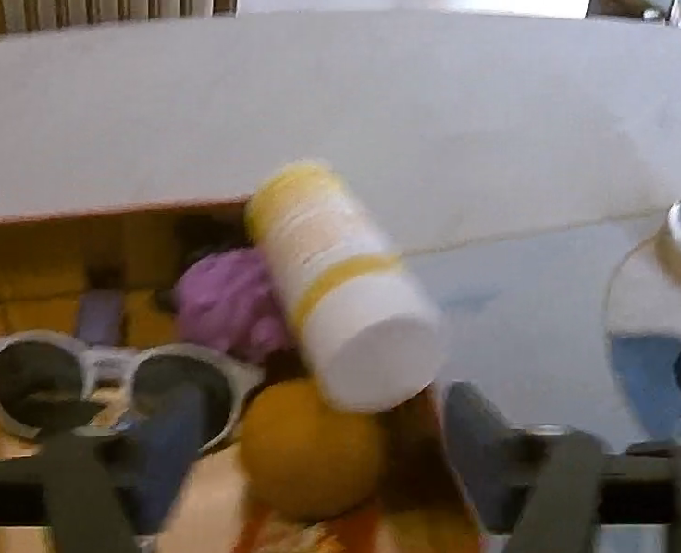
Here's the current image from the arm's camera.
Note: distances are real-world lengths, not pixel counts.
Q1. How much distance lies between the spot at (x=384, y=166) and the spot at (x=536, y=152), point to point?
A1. ~11.7cm.

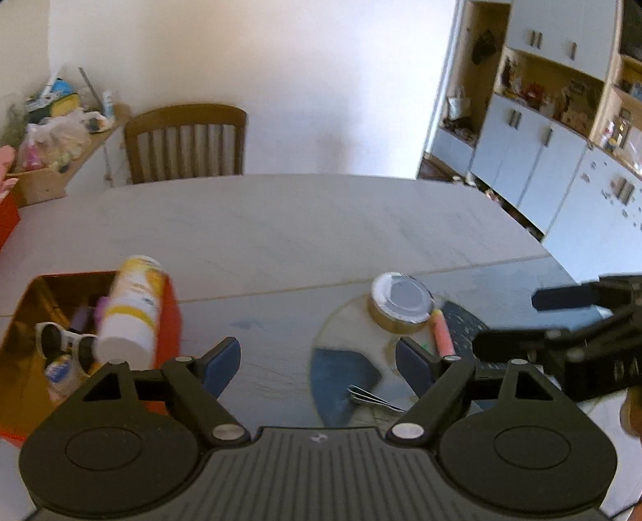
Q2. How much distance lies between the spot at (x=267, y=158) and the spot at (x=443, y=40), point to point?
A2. ~95.1cm.

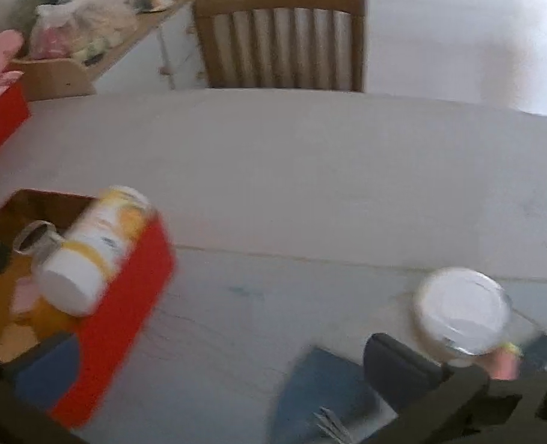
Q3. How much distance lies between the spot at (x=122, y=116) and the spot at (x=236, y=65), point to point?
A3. ~65.3cm.

